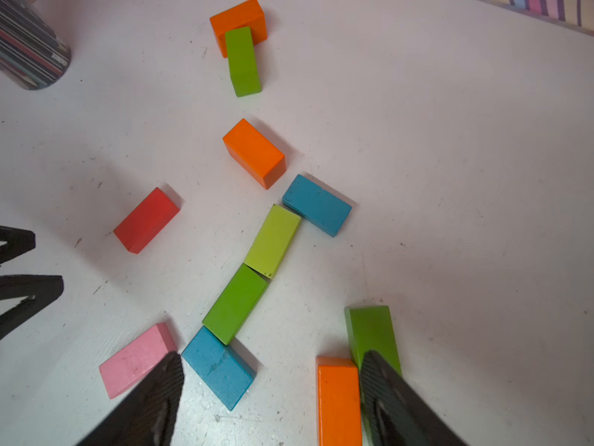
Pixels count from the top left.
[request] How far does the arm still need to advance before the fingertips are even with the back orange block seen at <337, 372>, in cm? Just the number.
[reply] 5.5
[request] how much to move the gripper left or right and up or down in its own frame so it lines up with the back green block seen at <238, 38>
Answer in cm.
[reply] left by 4.3, then up by 13.5
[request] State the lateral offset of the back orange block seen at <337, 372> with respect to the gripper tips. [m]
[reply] right by 0.045
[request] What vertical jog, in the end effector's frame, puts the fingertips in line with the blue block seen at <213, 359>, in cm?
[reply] down by 10.0
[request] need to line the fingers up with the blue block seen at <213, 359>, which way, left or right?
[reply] left
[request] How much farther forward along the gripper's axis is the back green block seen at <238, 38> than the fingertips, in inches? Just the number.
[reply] 10.6
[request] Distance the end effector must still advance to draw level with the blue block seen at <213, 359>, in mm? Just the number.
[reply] 75
